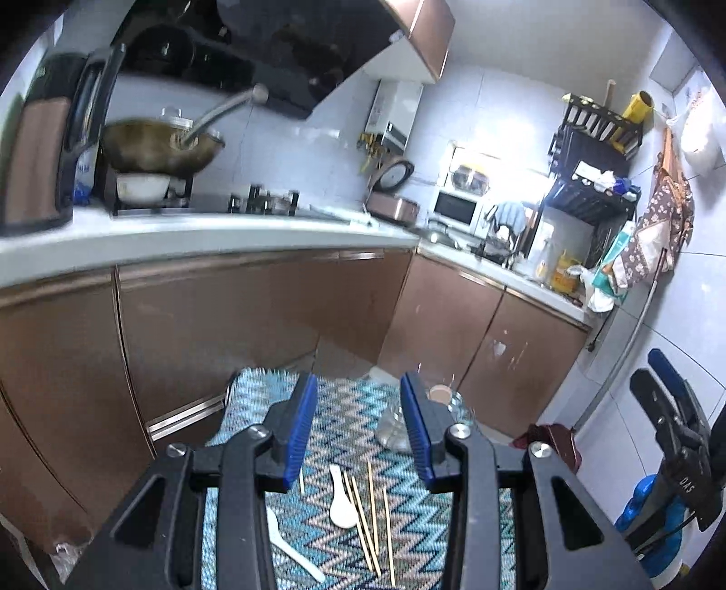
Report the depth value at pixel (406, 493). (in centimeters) 41.3 cm
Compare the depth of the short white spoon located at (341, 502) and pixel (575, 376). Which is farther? pixel (575, 376)
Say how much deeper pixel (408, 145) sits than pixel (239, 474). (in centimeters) 160.9 cm
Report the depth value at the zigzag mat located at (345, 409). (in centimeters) 58.8 cm
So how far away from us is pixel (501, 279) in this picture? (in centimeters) 106.8 cm
